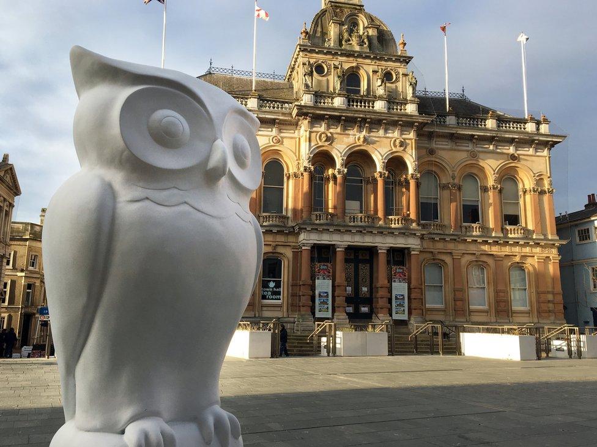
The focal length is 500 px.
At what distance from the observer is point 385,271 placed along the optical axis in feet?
72.9

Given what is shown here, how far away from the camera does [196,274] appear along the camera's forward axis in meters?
2.75

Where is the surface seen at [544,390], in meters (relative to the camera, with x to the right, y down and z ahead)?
(4.54, 3.08, 9.27)

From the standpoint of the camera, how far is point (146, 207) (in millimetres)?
2691

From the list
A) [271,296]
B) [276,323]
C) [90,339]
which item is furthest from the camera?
[271,296]

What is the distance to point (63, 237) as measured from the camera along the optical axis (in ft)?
8.75

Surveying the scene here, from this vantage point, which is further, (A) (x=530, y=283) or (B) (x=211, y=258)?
(A) (x=530, y=283)

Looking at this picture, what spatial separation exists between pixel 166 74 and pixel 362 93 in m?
23.1

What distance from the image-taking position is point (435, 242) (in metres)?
24.3

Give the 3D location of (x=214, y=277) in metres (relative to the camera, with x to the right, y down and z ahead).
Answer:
(-0.47, 0.30, 2.81)

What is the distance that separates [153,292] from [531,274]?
83.7 feet

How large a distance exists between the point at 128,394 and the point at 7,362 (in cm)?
1457

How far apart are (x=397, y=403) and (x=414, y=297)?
612 inches

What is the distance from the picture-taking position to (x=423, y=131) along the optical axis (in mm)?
25281

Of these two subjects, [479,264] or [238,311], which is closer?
[238,311]

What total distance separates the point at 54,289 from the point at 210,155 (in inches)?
44.8

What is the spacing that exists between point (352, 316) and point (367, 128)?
8.74m

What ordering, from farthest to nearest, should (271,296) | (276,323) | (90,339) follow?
(271,296)
(276,323)
(90,339)

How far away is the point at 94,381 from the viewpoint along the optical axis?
2.68m

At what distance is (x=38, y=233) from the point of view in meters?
42.2

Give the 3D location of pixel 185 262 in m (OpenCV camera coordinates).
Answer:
(-0.61, 0.21, 2.71)

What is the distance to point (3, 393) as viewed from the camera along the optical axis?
824 centimetres

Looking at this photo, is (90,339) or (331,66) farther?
(331,66)
